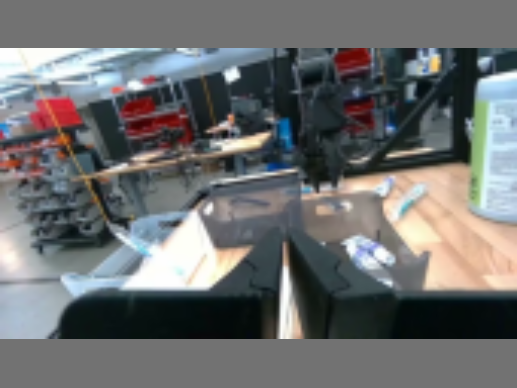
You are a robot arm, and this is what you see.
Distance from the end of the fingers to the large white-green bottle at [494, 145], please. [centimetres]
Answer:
43.0 cm
